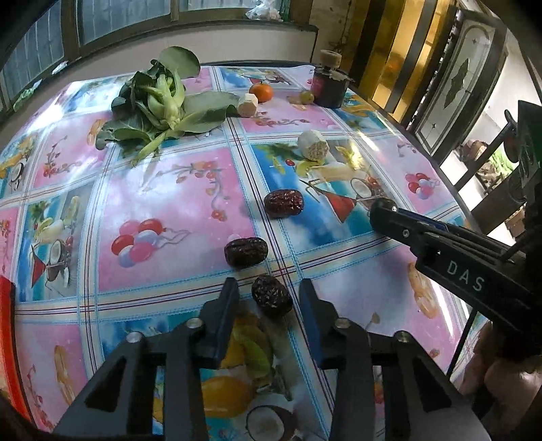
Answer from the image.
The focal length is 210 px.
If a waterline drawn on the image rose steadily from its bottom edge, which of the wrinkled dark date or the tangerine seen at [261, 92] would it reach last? the tangerine
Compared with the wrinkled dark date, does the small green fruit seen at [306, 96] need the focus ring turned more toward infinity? yes
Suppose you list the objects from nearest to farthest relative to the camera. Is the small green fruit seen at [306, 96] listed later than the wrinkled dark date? yes
